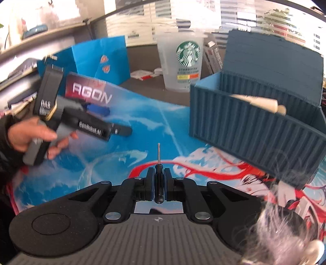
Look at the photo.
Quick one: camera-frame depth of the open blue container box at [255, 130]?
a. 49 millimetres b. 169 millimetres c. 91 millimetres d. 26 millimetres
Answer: b. 169 millimetres
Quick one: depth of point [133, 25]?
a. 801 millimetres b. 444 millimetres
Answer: a. 801 millimetres
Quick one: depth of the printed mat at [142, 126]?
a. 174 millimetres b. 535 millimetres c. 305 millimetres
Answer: c. 305 millimetres
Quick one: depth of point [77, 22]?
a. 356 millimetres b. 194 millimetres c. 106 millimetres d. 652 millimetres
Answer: d. 652 millimetres
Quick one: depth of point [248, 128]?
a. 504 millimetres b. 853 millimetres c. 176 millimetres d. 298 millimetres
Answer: c. 176 millimetres
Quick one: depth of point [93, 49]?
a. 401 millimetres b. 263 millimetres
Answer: a. 401 millimetres
